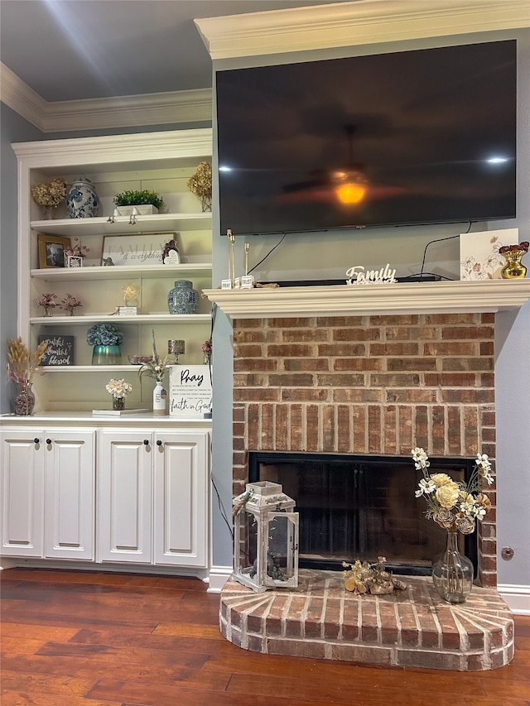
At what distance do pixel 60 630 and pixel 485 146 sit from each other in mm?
2805

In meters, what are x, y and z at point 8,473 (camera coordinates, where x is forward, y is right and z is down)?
(2.83, -1.45, 0.68)

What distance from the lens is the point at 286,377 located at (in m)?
2.47

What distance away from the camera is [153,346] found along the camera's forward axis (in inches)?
125

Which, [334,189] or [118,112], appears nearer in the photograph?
[334,189]

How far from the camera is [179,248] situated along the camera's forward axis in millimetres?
3164

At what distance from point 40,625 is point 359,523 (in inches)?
59.9

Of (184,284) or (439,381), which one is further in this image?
(184,284)

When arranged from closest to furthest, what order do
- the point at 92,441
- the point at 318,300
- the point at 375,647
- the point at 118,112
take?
the point at 375,647 → the point at 318,300 → the point at 92,441 → the point at 118,112

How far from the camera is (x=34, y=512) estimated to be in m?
2.80

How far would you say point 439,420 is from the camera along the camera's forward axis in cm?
232

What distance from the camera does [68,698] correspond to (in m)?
1.71

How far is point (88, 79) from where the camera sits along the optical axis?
2975 millimetres

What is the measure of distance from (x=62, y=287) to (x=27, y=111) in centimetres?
112

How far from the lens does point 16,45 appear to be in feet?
8.78

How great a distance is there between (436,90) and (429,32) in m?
0.34

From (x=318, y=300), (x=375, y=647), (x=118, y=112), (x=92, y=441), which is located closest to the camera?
(x=375, y=647)

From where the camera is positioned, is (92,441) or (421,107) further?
(92,441)

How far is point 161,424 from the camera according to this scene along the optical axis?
2682 millimetres

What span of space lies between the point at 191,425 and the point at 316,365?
2.45ft

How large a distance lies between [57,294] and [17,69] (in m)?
1.31

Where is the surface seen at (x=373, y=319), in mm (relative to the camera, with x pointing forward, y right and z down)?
(2393, 516, -162)

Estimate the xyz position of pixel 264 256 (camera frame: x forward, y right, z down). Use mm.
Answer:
(2537, -2, -490)
